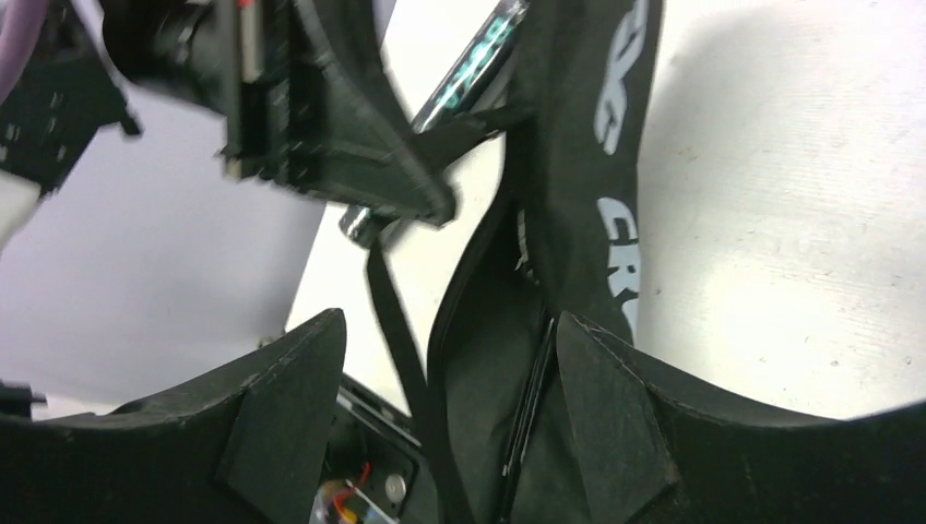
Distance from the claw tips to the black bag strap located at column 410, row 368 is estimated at 12.5 cm.
